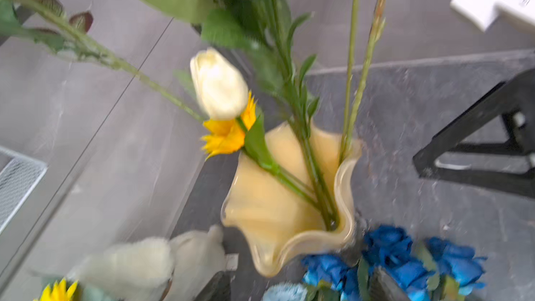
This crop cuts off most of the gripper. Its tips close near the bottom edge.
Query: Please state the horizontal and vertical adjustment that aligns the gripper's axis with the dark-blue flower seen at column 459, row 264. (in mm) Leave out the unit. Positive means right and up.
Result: (192, -158)
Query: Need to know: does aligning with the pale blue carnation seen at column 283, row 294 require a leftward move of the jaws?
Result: Yep.
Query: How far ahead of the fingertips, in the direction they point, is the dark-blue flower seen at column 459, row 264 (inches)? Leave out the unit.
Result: 5.4
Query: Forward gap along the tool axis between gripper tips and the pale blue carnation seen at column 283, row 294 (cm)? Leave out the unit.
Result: 16.3
